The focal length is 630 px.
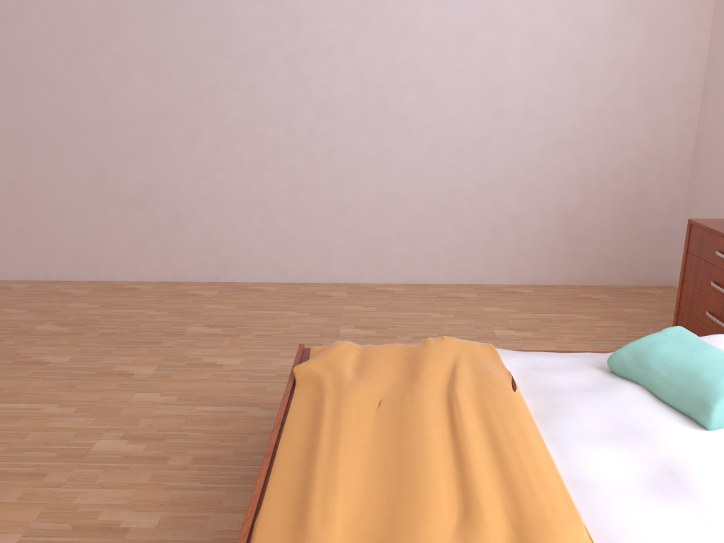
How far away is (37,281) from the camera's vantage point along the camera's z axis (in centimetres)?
416

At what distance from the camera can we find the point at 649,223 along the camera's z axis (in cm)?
397

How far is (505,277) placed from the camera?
13.4ft

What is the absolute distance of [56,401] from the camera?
8.39 feet

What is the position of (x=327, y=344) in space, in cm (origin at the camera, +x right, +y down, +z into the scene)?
(-17, 37, 313)

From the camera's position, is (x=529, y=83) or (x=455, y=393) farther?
(x=529, y=83)

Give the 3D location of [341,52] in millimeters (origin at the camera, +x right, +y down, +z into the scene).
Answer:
(-120, -1303, 3734)

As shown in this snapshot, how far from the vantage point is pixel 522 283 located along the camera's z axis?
4102 mm

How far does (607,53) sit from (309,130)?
183 cm

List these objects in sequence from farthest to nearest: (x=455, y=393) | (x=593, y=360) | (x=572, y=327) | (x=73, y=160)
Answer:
(x=73, y=160) > (x=572, y=327) > (x=593, y=360) > (x=455, y=393)

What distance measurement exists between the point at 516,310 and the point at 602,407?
1777 mm

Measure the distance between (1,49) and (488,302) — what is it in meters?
3.31

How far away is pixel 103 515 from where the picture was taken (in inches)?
73.8

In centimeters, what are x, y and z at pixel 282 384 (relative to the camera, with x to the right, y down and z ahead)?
(-34, 49, 271)

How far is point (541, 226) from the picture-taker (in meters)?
3.99

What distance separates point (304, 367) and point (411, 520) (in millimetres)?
848

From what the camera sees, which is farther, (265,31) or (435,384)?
(265,31)

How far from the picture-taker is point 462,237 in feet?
13.2

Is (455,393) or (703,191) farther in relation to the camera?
(703,191)

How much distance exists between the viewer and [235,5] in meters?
3.68

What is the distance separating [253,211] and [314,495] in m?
2.80

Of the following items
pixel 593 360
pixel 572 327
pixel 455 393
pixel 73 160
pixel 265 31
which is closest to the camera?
pixel 455 393

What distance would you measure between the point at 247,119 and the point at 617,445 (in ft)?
9.66
